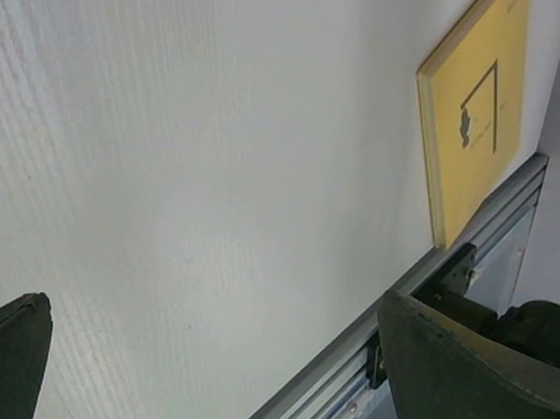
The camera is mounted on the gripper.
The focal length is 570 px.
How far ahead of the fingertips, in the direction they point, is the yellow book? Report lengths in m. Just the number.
0.301
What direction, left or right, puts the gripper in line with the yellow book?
right
